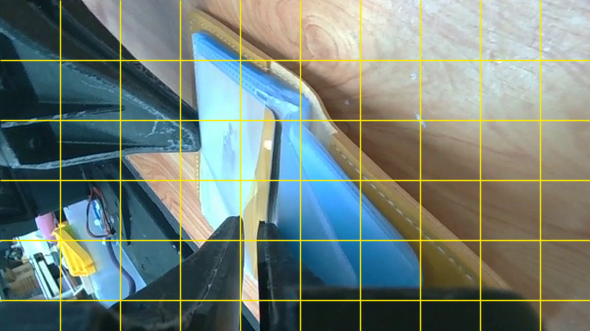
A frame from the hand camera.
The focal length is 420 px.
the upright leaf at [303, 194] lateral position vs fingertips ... 0.017 m right
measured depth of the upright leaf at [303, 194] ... 0.126 m
